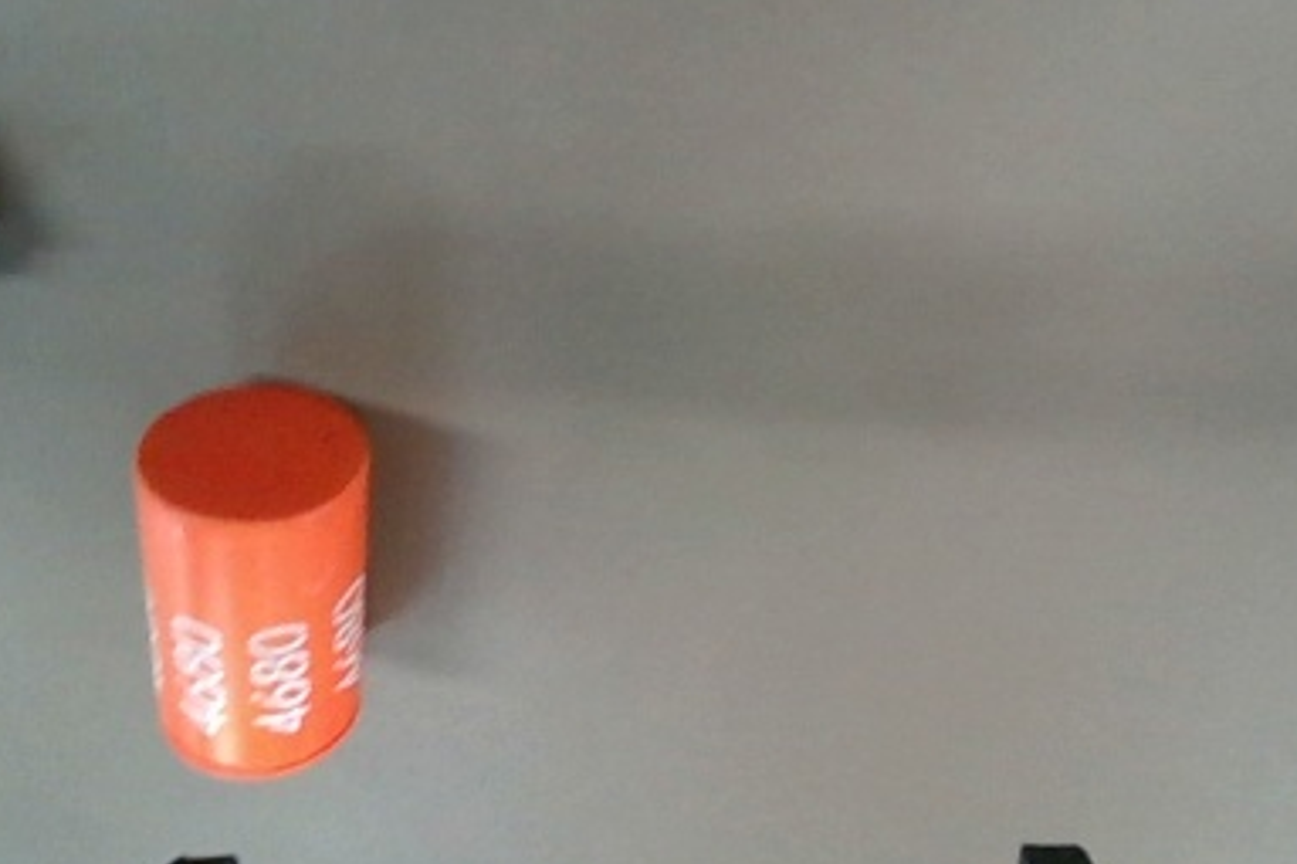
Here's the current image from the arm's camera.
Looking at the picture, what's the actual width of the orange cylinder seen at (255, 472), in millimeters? around 43 mm
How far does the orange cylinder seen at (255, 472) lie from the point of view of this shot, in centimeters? around 26.2 cm
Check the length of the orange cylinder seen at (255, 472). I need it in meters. around 0.088 m
